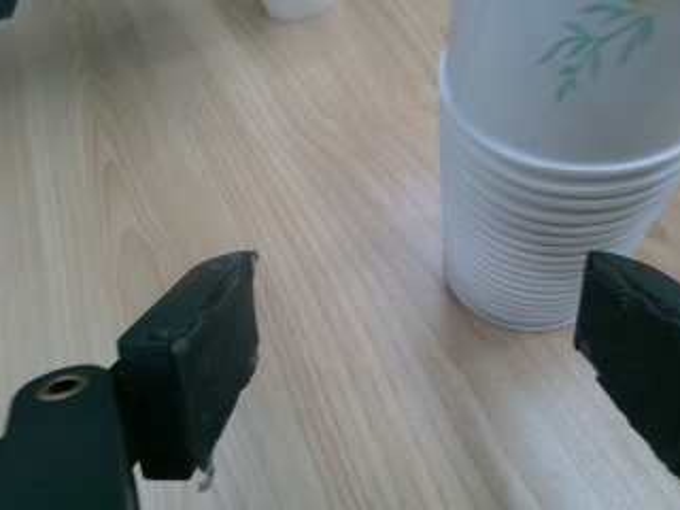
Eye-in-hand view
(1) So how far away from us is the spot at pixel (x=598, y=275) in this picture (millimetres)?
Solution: around 85 mm
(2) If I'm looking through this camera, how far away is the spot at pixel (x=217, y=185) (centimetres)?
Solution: around 26.1 cm
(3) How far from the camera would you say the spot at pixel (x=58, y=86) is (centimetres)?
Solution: around 34.1 cm
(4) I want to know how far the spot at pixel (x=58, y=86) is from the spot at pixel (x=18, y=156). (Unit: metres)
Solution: around 0.064 m
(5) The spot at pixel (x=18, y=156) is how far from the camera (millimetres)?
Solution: around 310 mm
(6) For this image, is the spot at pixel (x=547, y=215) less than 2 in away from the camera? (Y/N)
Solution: N
